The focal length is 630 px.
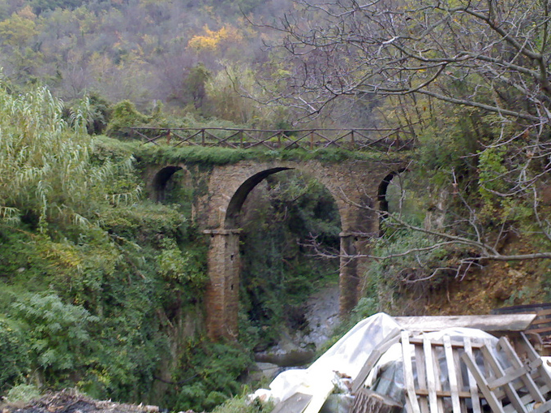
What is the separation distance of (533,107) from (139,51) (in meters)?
38.9

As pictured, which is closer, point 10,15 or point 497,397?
point 497,397

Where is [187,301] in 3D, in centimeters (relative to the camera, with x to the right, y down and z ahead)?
(-252, 275, 1865)

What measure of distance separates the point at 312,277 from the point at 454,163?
14.0 metres

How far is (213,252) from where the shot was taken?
2012cm

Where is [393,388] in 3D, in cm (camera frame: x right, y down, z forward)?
(108, 165, 572)

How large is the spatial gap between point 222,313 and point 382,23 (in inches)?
572

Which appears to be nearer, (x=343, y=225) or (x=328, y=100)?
(x=328, y=100)

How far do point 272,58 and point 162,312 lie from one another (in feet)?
32.9

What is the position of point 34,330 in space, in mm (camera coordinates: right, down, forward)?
(-3688, 1905, 10059)

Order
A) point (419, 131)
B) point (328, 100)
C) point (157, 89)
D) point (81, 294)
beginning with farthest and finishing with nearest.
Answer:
1. point (157, 89)
2. point (419, 131)
3. point (81, 294)
4. point (328, 100)

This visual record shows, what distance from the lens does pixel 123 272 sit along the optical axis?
46.0ft

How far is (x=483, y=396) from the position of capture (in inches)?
205

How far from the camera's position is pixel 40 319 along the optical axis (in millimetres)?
10290

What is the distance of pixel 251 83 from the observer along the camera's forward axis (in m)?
28.1

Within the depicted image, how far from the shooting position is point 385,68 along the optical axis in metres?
6.17

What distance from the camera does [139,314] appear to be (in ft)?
47.0

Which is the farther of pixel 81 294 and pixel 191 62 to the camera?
pixel 191 62

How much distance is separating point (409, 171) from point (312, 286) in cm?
1050

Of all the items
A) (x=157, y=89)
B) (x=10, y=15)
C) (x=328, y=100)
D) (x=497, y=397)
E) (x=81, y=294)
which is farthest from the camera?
(x=10, y=15)

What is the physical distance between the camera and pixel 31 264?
11.3 m

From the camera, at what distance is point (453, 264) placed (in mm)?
10580

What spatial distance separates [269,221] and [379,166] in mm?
6978
